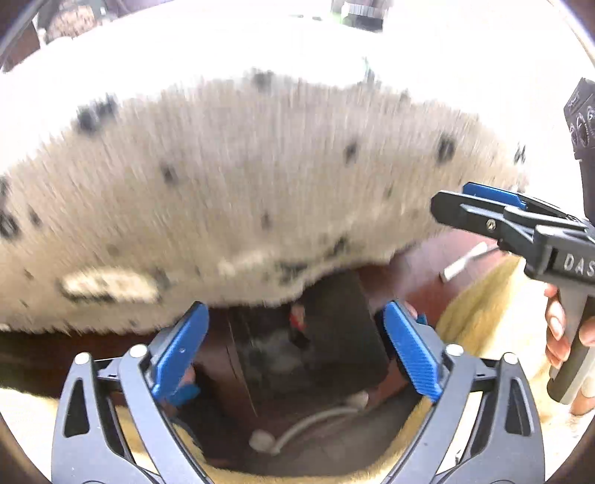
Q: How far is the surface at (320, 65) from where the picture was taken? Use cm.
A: roughly 12.0 centimeters
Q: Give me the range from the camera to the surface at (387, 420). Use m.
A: roughly 0.227 meters
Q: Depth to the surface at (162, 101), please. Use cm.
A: roughly 9.0 centimeters
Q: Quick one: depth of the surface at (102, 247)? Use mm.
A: roughly 104 millimeters
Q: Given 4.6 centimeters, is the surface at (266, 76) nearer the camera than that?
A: no
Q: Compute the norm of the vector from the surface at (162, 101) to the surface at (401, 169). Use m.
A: roughly 0.168 meters
